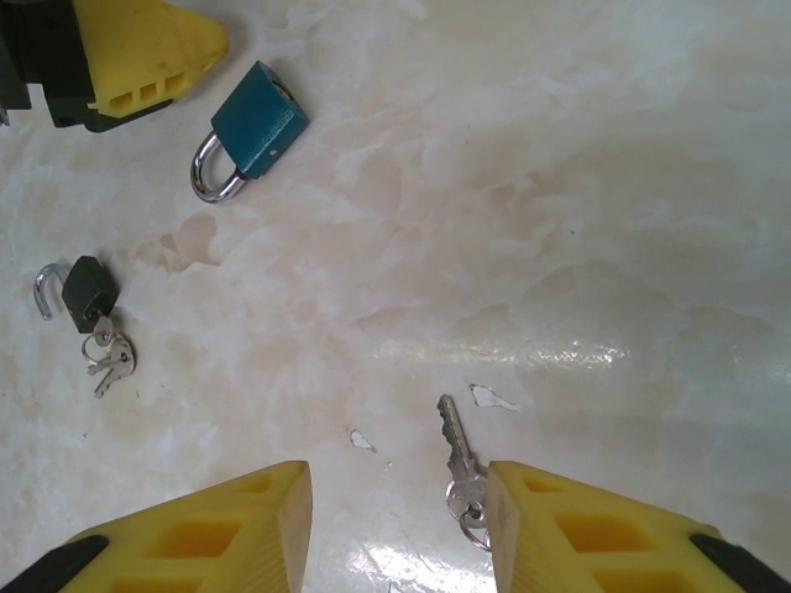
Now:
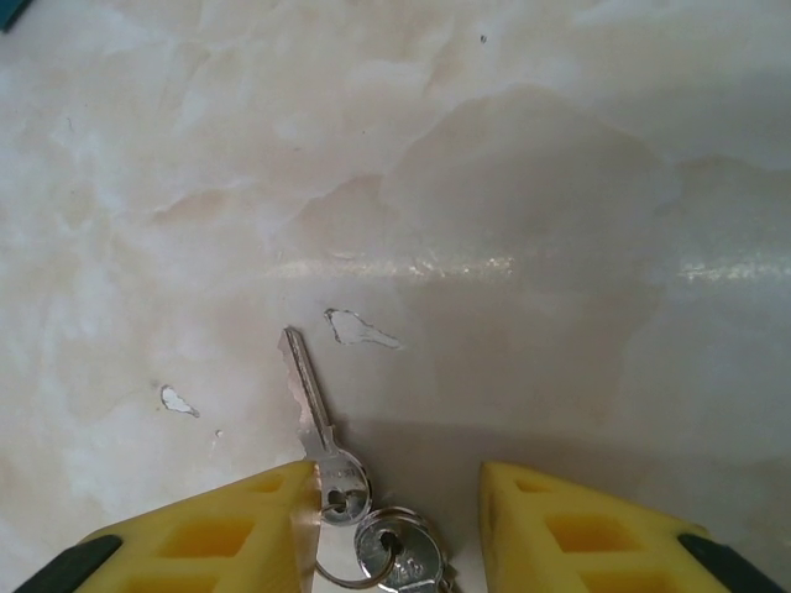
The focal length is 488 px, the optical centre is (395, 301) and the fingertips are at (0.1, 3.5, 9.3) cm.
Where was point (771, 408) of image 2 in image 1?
[758, 461]
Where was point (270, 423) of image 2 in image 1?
[426, 457]
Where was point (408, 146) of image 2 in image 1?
[525, 289]
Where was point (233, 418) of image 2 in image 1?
[400, 454]
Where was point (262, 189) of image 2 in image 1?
[431, 308]
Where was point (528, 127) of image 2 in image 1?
[599, 283]
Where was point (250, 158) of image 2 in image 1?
[424, 290]
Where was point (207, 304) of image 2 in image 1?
[389, 378]
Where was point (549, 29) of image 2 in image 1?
[611, 229]
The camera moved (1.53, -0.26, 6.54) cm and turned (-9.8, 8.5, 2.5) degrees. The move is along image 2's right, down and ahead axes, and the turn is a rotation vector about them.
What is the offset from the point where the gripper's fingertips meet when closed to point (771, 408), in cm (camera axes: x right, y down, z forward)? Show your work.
Match in image 1: (758, 461)
Lens distortion: small
With the camera's turn undone = (758, 461) rotated by (9.8, -8.5, -2.5) degrees = (650, 350)
Shift in x = 650 − 771 = -121 px
Pixels from centre = 650 − 395 = 255 px
Depth = (focal length × move right − pixels from centre × move ahead) ÷ shift = (488 × 1.53 − 255 × 6.54) ÷ (-121) = (746.64 − 1667.7) ÷ (-121) = -921.06 ÷ (-121) = 7.6 cm
Right of the camera = (x − centre x) × depth ÷ focal length = (771 − 395) × 7.6 ÷ 488 = 5.9 cm
Down from the camera = (y − centre y) × depth ÷ focal length = (408 − 301) × 7.6 ÷ 488 = 1.7 cm
From the fingertips = (right, down, depth) − fingertips = (5.9, 1.7, 7.6) − (0.1, 3.5, 9.3) = (5.8, -1.8, -1.7) cm
Between the fingers? no
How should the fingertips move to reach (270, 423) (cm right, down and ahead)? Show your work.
Match in image 1: (426, 457)
Lens distortion: small
With the camera's turn undone = (426, 457) rotated by (9.8, -8.5, -2.5) degrees = (358, 369)
Shift in x = 358 − 270 = 88 px
Pixels from centre = 358 − 395 = -37 px
Depth = (focal length × move right − pixels from centre × move ahead) ÷ shift = (488 × 1.53 − (-37) × 6.54) ÷ 88 = (746.64 − (-241.98)) ÷ 88 = 988.62 ÷ 88 = 11.2 cm
Right of the camera = (x − centre x) × depth ÷ focal length = (270 − 395) × 11.2 ÷ 488 = -2.9 cm
Down from the camera = (y − centre y) × depth ÷ focal length = (423 − 301) × 11.2 ÷ 488 = 2.8 cm
From the fingertips = (right, down, depth) − fingertips = (-2.9, 2.8, 11.2) − (0.1, 3.5, 9.3) = (-3.0, -0.7, 1.9) cm
Between the fingers? no
